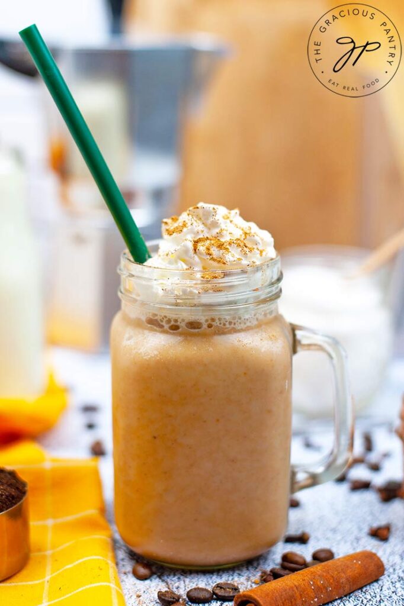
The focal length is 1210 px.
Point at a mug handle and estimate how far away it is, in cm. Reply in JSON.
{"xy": [340, 411], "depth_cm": 55.1}
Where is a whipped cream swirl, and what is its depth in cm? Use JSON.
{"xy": [211, 241], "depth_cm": 50.8}
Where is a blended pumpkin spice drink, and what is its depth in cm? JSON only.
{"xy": [208, 395], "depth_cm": 50.0}
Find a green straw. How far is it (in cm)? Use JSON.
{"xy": [85, 142], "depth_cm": 50.1}
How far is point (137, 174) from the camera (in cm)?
79.4
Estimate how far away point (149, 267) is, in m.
0.507
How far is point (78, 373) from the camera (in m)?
0.771
